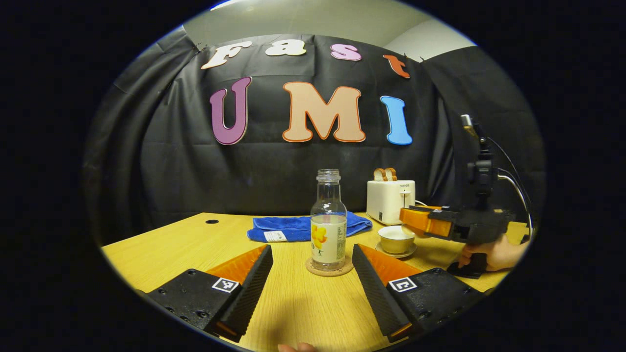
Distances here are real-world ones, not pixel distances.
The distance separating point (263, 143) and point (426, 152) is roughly 784 mm.
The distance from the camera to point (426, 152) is 651 mm.
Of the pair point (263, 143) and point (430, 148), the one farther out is point (430, 148).
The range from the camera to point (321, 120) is 587 mm.
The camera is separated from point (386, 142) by 641 mm.
